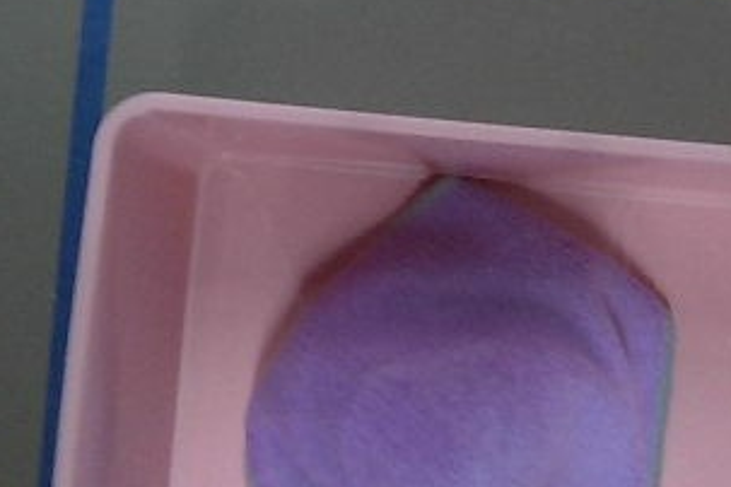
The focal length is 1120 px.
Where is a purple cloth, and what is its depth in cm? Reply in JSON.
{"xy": [462, 399], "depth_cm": 30.0}
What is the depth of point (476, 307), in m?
0.338
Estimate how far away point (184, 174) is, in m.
0.347
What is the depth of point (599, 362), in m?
0.330
